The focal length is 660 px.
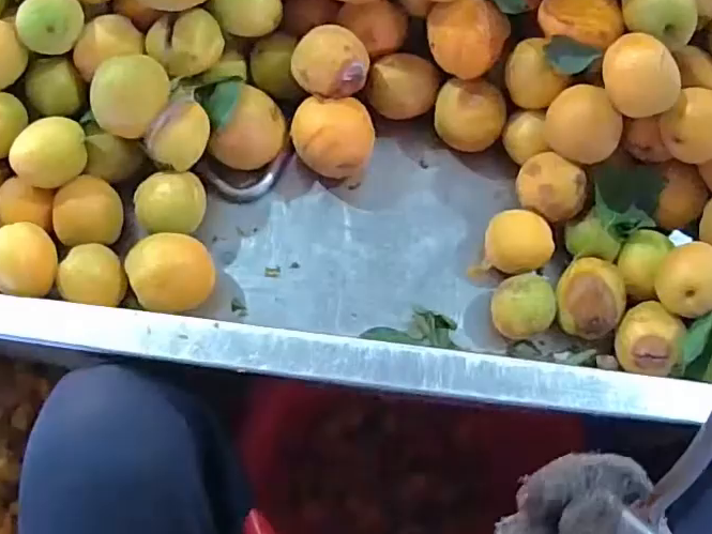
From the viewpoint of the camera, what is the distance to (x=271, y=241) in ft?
1.398

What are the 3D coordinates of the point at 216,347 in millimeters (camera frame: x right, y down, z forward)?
(-74, 43, 345)

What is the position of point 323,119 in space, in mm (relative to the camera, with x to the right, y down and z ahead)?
(-19, -92, 407)

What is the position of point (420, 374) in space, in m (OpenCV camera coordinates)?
(0.034, 0.057, 0.347)

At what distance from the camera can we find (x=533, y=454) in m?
0.746

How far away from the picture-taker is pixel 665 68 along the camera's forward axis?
345 mm

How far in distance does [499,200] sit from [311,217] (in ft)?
0.430

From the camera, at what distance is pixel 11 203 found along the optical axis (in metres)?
0.378

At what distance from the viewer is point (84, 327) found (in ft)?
1.142

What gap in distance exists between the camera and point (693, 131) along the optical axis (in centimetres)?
36.2

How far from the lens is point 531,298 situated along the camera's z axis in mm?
386

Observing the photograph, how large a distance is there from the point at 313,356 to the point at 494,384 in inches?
3.90

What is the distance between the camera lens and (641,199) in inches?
16.61

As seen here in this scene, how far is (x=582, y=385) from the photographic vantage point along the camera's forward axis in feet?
1.146

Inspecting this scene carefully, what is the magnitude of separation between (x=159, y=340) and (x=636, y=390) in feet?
0.891
